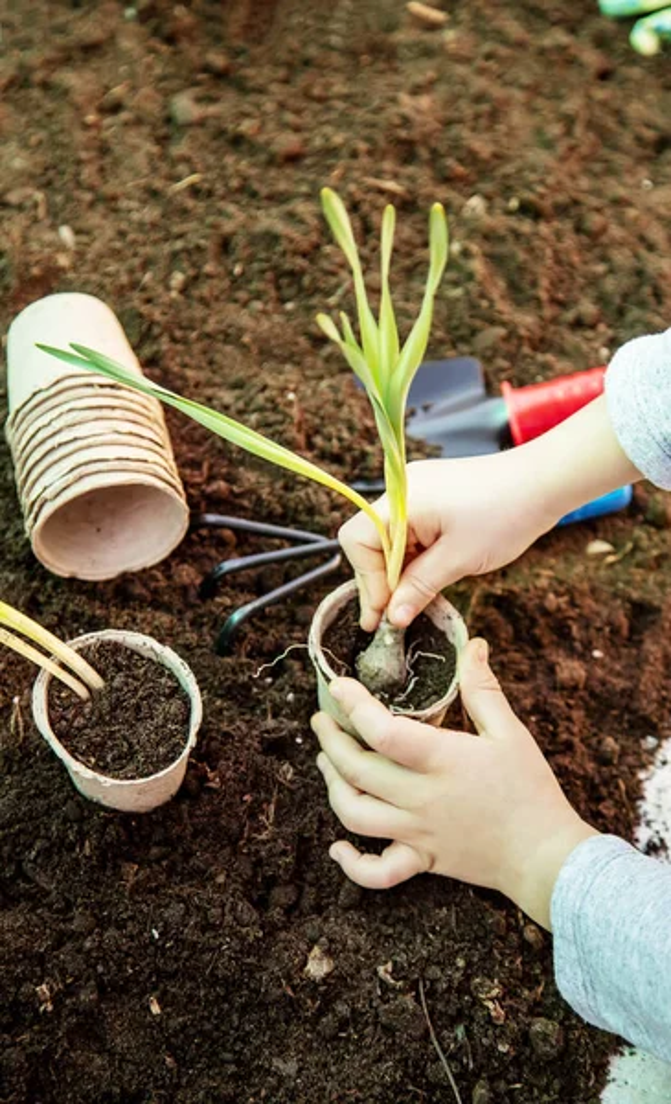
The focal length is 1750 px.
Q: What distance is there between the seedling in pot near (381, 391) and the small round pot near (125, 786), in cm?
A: ~21.4 cm
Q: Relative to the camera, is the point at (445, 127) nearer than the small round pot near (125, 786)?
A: no
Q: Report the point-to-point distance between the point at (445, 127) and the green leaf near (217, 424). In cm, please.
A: ~50.2 cm
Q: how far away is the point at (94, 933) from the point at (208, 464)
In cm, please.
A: ~28.7 cm
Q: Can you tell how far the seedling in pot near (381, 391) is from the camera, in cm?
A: ~73.3 cm
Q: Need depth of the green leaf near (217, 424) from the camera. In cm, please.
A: ~73.3 cm
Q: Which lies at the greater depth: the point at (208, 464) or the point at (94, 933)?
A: the point at (208, 464)
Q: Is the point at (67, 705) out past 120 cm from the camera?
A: no
